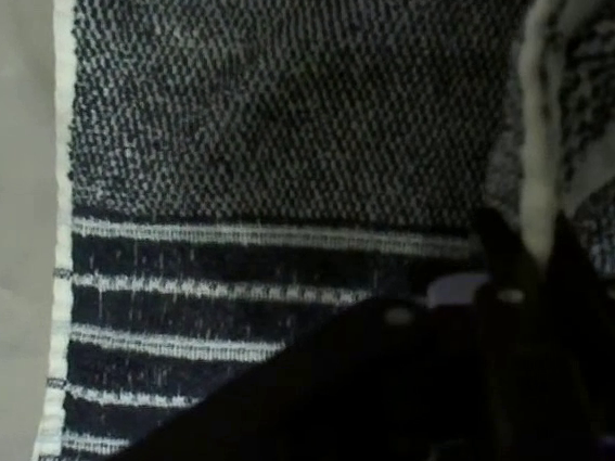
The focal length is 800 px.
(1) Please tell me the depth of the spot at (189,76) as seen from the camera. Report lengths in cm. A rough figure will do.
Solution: ~26 cm.
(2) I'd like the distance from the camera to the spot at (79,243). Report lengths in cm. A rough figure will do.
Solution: ~28 cm.
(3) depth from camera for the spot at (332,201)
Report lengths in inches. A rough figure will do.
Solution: ~10 in.
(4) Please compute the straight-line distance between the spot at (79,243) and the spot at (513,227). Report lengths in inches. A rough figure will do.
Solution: ~7 in.
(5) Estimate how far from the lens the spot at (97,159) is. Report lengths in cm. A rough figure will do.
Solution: ~27 cm.
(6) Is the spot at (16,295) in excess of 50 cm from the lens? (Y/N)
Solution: N.
